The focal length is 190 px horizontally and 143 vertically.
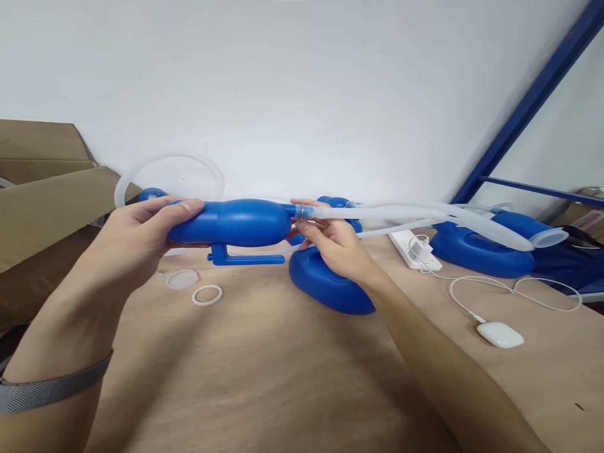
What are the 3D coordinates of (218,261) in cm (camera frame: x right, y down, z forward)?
(-9.0, 4.9, 20.5)

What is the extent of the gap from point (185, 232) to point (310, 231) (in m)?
0.131

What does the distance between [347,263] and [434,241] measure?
0.493m

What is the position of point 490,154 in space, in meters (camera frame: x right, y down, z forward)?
(0.563, -0.287, 0.611)

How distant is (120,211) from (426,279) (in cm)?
59.7

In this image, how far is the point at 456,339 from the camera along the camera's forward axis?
352mm

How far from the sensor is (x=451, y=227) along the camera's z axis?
55.7cm

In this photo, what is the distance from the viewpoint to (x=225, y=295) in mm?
392

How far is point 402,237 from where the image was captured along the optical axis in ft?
2.085

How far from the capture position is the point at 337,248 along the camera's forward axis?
226 mm

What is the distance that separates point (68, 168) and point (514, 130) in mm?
1151

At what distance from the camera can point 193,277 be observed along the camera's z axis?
0.428m

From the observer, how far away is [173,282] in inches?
16.16

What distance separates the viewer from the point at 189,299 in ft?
1.226

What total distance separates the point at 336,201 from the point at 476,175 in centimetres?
51.0

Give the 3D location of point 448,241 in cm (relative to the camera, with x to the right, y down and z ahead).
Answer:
(40.4, 5.4, 56.4)

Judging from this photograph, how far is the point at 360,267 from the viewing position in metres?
0.227
